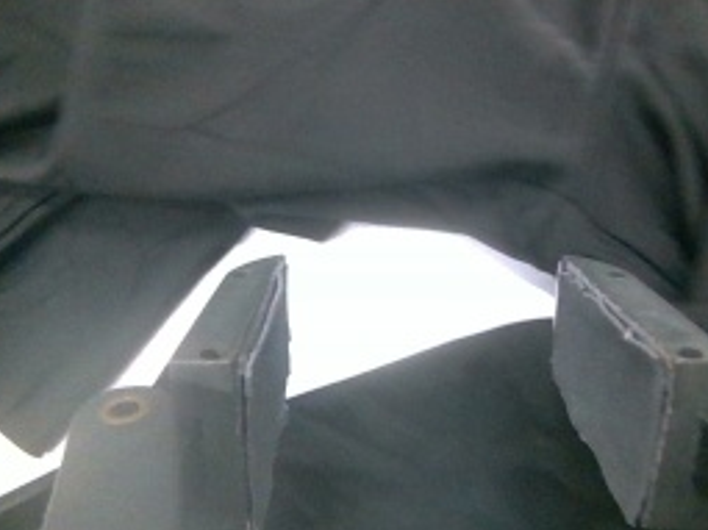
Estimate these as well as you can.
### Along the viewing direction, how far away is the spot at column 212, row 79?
0.164 metres

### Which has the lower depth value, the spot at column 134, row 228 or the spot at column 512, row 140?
the spot at column 512, row 140

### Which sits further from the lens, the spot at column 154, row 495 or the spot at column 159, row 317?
the spot at column 159, row 317

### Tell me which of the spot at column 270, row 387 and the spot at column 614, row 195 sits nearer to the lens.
the spot at column 270, row 387

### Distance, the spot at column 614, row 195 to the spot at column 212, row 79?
0.107 metres

